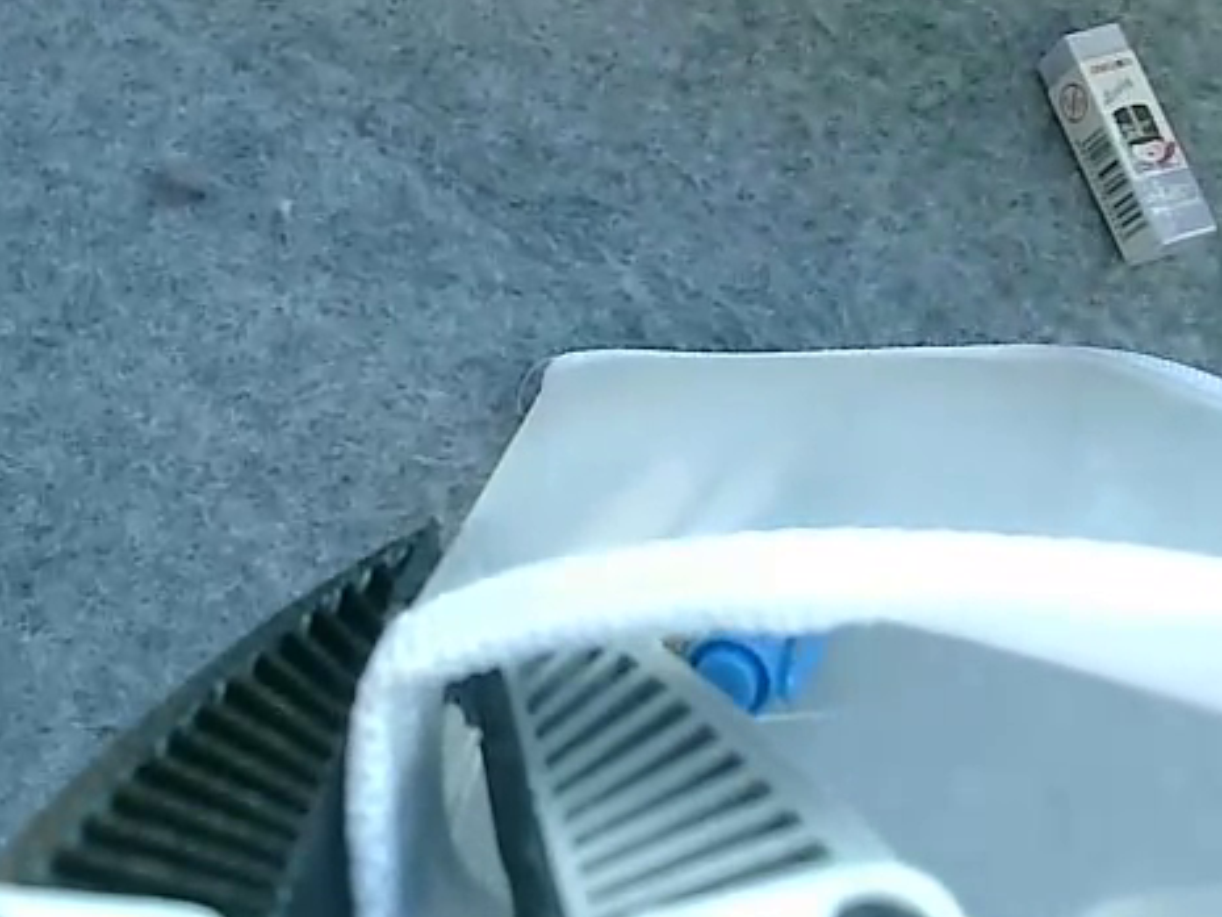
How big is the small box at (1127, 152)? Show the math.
True size ≈ 5.9 cm
Edges: (1072, 32), (1171, 246)
Size in the image = √((1171 - 1072)² + (246 - 32)²) = 236 px
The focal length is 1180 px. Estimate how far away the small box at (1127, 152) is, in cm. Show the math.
Depth = focal length · true size / size in the image = 1180 · 5.9 / 236 = 29.5 cm
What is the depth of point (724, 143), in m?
0.30
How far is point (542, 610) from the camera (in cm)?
10.6
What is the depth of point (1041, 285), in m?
0.29
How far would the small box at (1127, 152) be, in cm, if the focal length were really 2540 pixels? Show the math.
Depth = focal length · true size / size in the image = 2540 · 5.9 / 236 = 63.5 cm
